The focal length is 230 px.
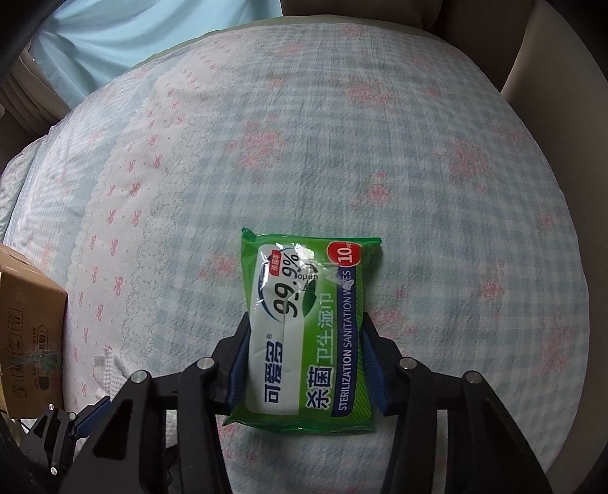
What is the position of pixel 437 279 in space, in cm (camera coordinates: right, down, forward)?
(8.0, 1.1, 12.5)

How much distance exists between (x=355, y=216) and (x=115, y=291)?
203 mm

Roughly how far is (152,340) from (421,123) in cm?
27.7

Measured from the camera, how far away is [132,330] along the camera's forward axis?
0.459 ft

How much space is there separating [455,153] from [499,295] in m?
0.116

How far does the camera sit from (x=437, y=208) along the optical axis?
13.7 cm

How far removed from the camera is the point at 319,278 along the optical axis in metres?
0.105

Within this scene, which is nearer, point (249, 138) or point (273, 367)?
point (273, 367)

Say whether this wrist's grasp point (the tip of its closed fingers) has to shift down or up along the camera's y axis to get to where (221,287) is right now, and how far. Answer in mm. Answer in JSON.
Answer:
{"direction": "up", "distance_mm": 20}

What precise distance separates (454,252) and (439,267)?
0.053 feet

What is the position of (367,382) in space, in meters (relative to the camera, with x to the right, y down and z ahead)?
(0.027, 0.053, 0.089)

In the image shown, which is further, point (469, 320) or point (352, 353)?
point (469, 320)

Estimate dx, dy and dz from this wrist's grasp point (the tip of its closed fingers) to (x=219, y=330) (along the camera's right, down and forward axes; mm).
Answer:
(-53, 6, 3)

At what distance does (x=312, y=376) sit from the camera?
9.0cm

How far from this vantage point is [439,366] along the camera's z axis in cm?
11.0

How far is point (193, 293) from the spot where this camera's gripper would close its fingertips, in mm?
77

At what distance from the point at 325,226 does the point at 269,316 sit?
0.226ft

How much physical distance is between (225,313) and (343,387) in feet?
0.273

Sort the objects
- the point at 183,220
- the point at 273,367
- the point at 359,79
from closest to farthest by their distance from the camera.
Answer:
the point at 273,367, the point at 183,220, the point at 359,79

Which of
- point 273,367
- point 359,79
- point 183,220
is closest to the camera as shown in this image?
point 273,367

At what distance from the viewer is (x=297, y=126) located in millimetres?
170

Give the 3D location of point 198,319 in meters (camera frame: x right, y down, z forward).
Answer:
(-0.068, 0.038, 0.136)

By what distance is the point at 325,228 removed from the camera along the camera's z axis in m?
0.142

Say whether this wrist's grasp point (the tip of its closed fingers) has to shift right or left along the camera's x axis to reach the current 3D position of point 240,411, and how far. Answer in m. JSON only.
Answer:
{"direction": "left", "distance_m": 0.030}

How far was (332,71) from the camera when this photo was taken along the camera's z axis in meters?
0.193

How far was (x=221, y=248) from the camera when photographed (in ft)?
0.484

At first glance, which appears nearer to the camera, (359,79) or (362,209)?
(362,209)
